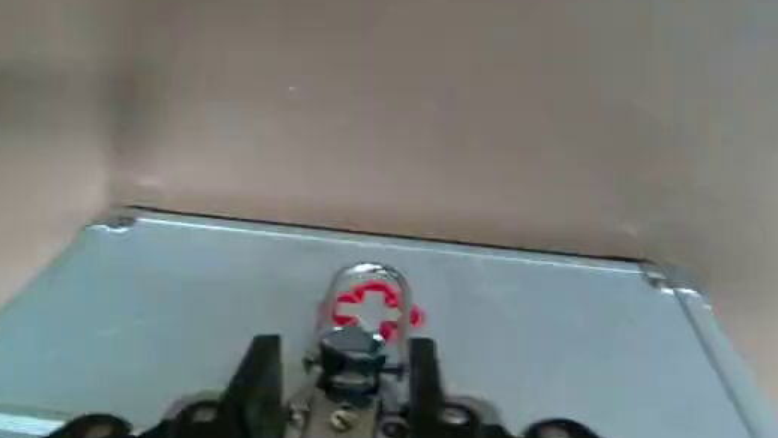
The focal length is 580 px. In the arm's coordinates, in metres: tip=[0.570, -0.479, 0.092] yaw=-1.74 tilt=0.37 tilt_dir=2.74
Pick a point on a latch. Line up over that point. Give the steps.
Latch: at (344, 389)
Where the gripper would land: (345, 368)
Error right in the picture ≈ 0.002 m
Error up in the picture ≈ 0.002 m
Picture right, in the arm's axes = (cos(yaw), sin(yaw)) = (cos(-1.74), sin(-1.74)) = (-0.168, -0.986)
Picture up, in the arm's axes = (-sin(yaw), cos(yaw)) = (0.986, -0.168)
Move = error right · picture right + error up · picture up = 0.002 · (-0.168, -0.986) + 0.002 · (0.986, -0.168) = (0.002, -0.002) m
Target = tip + move = (0.570, -0.479) + (0.002, -0.002) = (0.572, -0.481) m
Length of the move = √(0.002² + (-0.002)²) = 0.003 m
Lined up already (within 0.02 m)? 0.003 < 0.02, so yes
